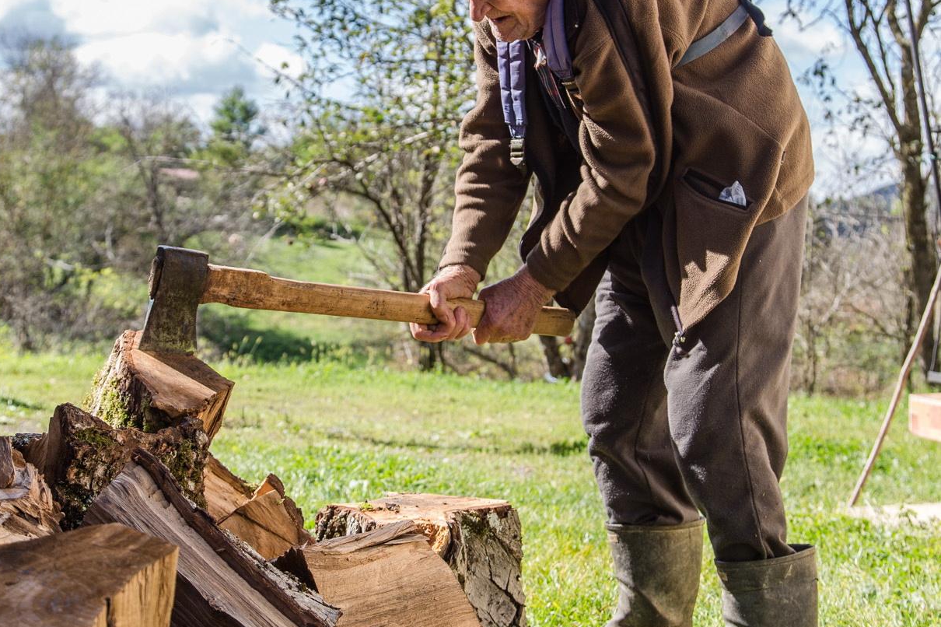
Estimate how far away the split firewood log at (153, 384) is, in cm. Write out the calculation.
Endpoints: (102, 368), (222, 419)
Actual span: about 28.9 cm
Span in pixels = sqrt((222 - 102)^2 + (419 - 368)^2) = 130 px
Focal length: about 1170 px
Depth = focal length * actual span / span in pixels = 1170 * 28.9 / 130 = 260.1 cm
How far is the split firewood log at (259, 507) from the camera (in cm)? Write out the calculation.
Endpoints: (204, 469), (312, 541)
Actual span: about 29.6 cm
Span in pixels = sqrt((312 - 204)^2 + (541 - 469)^2) = 130 px
Depth = focal length * actual span / span in pixels = 1170 * 29.6 / 130 = 266.4 cm
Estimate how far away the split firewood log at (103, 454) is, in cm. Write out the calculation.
Endpoints: (31, 452), (208, 452)
Actual span: about 33.3 cm
Span in pixels = 208 - 31 = 177 px
Depth = focal length * actual span / span in pixels = 1170 * 33.3 / 177 = 220.1 cm
